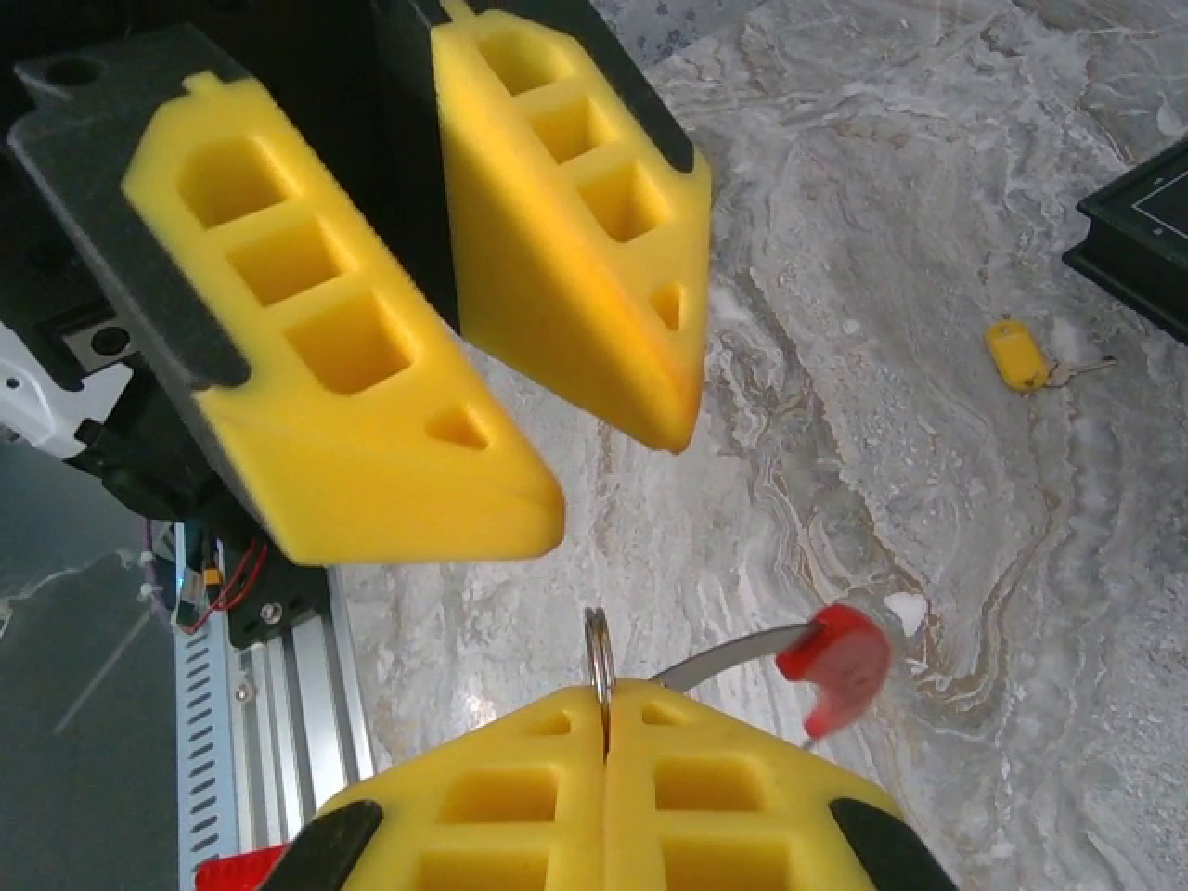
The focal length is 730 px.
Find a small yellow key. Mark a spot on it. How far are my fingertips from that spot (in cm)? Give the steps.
Where the fingertips would meet: at (604, 720), depth ≈ 9.3 cm
Small yellow key: at (1016, 353), depth ≈ 39.7 cm
Ahead = object depth - fingertip depth = 39.7 - 9.3 = 30.4 cm
Right of the fingertips ≈ 23.1 cm
Down from the fingertips ≈ -8.7 cm
Straight-line distance = √(ahead² + right² + down²) = √(30.4² + 23.1² + (-8.7)²) = 39.2 cm
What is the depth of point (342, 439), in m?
0.073
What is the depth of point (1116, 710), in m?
0.307
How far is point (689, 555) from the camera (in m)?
0.405
